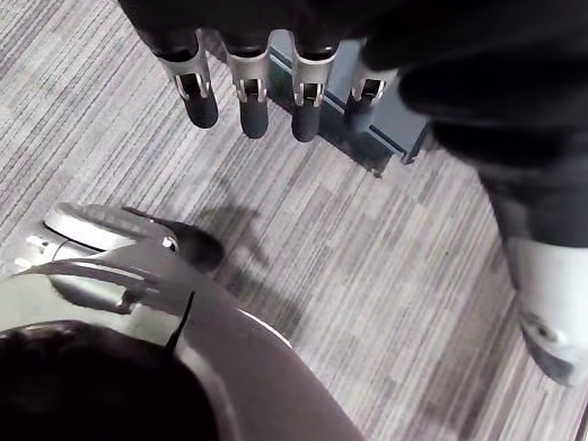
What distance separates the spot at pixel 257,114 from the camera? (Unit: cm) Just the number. 17
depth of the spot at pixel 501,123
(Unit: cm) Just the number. 7
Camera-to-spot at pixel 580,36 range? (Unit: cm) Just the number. 5
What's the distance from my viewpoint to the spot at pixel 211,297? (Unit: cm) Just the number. 20
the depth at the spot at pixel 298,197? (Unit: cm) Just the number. 58
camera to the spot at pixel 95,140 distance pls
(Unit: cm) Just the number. 51
